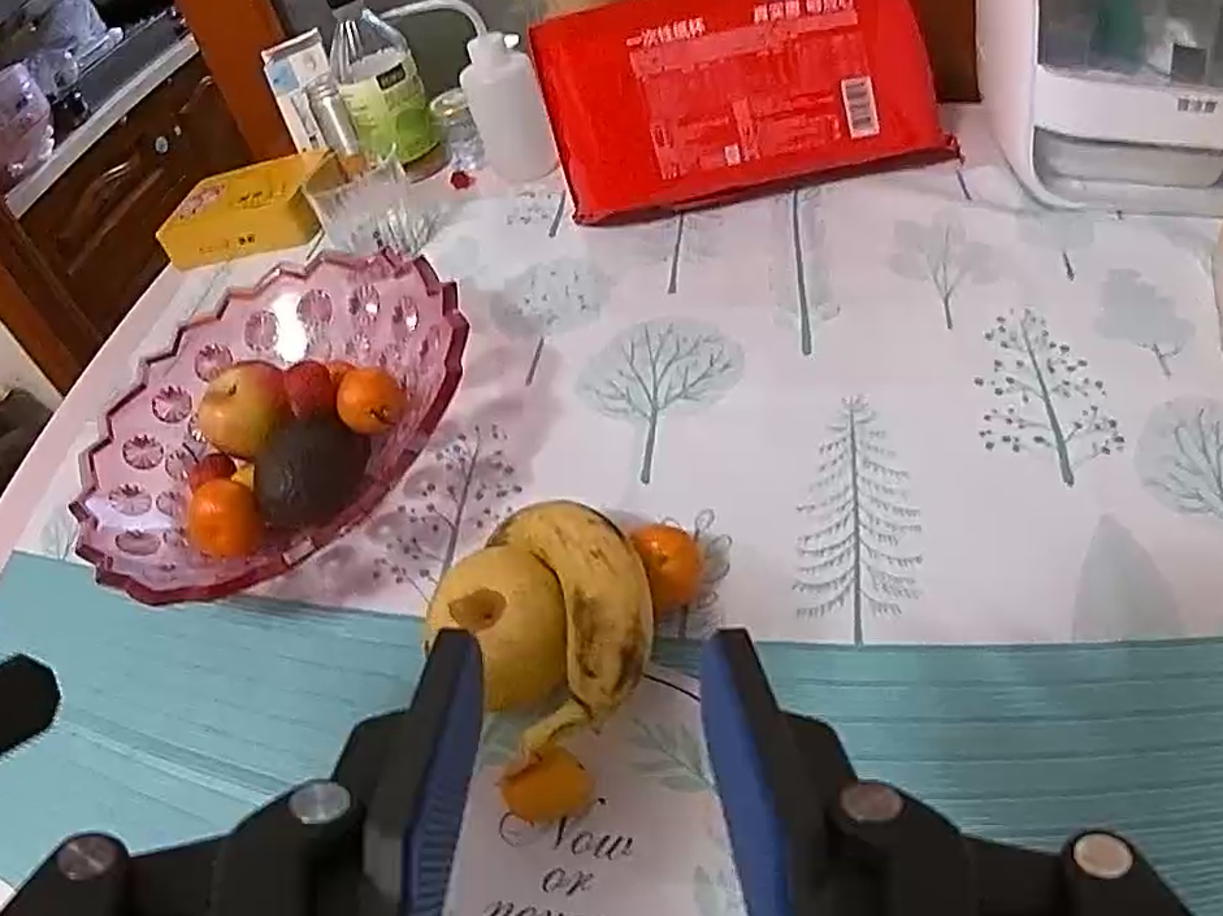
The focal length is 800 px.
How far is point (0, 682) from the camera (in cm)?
12.9
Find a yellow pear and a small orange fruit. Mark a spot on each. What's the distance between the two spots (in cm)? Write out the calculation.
Yellow pear: at (497, 595), depth ~ 32.6 cm
Small orange fruit: at (555, 784), depth ~ 29.5 cm
Gap in the image plane ~ 7.6 cm
Depth gap = 32.6 - 29.5 = 3.1 cm
Total distance = sqrt(gap in the image plane**2 + depth gap**2) = sqrt(7.6**2 + 3.1**2) = 8.2 cm
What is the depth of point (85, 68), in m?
1.308
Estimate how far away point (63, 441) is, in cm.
59.3
